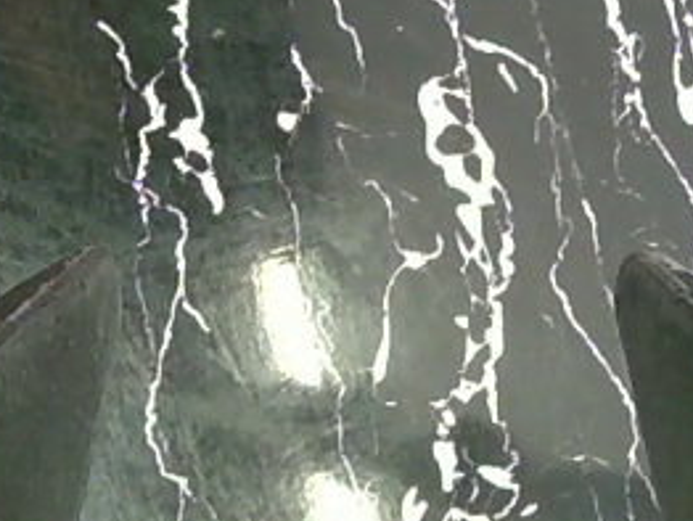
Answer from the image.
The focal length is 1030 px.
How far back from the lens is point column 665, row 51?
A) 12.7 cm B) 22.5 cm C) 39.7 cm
C
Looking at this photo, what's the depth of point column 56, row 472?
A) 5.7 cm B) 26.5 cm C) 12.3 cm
C
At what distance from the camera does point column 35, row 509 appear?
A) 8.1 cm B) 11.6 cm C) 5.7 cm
B
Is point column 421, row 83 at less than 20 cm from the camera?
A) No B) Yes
A
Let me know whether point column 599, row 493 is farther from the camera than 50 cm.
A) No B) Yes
A
